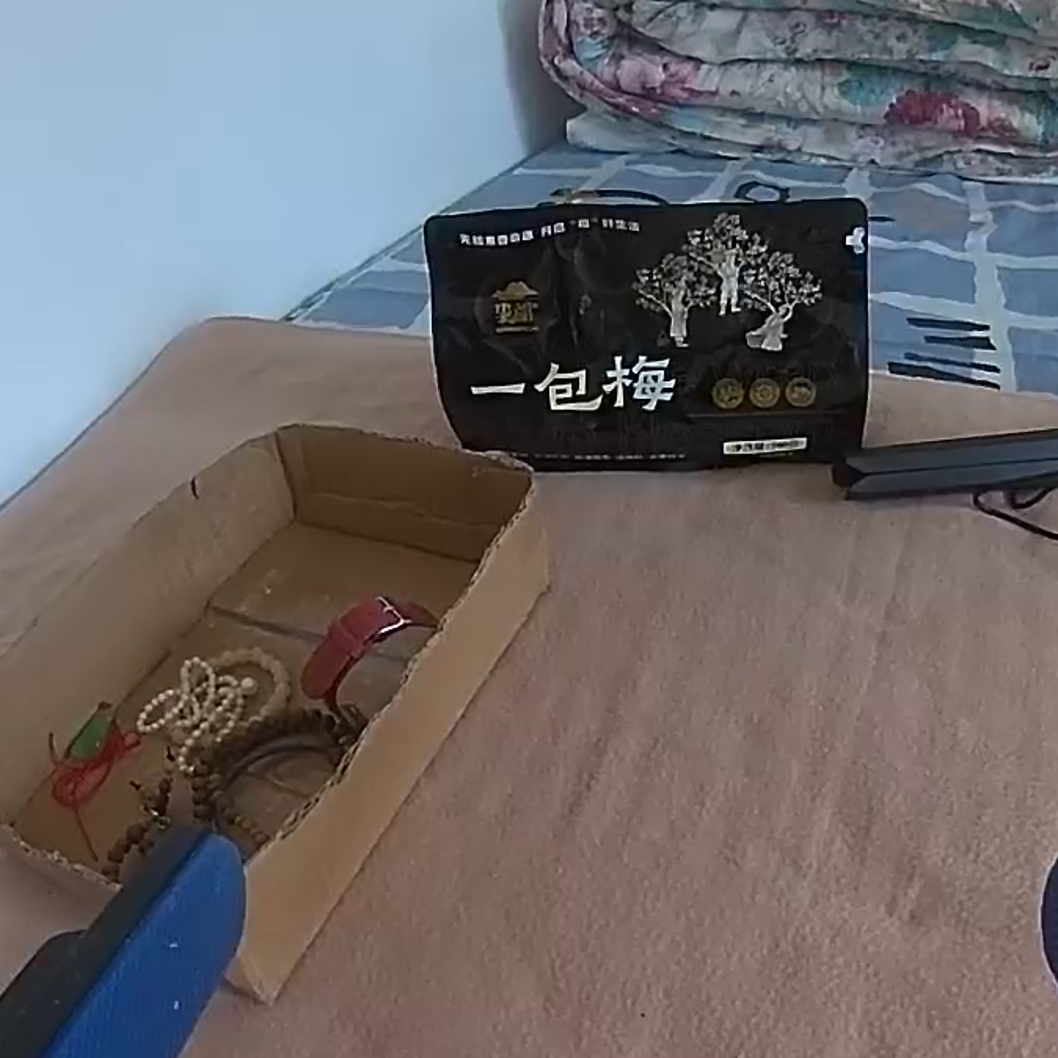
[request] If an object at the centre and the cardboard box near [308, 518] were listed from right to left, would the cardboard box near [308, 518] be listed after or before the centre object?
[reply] after
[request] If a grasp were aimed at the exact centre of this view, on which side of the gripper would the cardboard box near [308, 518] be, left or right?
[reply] left
